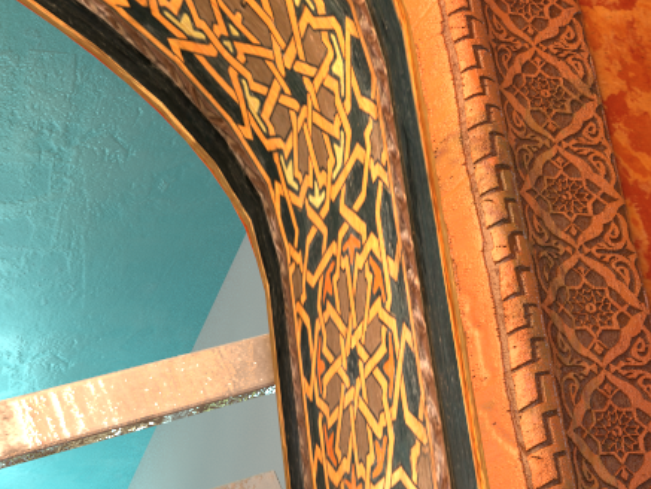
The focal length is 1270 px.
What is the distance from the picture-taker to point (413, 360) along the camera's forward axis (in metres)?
2.32

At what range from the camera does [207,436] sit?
264 inches

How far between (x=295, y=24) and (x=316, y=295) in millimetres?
594

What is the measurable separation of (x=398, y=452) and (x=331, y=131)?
0.78 m

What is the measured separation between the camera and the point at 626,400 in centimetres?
208

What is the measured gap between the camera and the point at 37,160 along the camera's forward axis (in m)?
5.36

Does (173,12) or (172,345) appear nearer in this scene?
(173,12)

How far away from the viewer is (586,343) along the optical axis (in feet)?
6.94

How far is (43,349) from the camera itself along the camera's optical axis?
6.92 metres

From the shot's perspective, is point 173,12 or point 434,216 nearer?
point 434,216

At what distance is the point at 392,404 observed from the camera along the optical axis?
241 cm

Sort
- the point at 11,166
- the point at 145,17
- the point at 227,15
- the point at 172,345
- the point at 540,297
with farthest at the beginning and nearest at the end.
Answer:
the point at 172,345 > the point at 11,166 > the point at 145,17 > the point at 227,15 > the point at 540,297

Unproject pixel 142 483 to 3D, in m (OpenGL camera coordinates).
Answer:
(-1.14, -1.56, -8.53)

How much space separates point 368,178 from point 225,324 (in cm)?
389

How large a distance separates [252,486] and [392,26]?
2.47 m

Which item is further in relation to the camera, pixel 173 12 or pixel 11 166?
pixel 11 166

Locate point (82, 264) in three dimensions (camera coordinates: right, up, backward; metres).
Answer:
(-1.09, -0.10, -6.16)

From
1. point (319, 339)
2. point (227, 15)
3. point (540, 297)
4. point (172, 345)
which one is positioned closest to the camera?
point (540, 297)

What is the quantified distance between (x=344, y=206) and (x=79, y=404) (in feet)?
2.88

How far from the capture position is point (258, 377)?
3.32m

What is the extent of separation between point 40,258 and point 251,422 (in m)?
1.20

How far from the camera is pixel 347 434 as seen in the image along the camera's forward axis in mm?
2659

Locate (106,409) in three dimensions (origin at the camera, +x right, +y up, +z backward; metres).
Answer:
(-0.51, -0.40, -3.18)
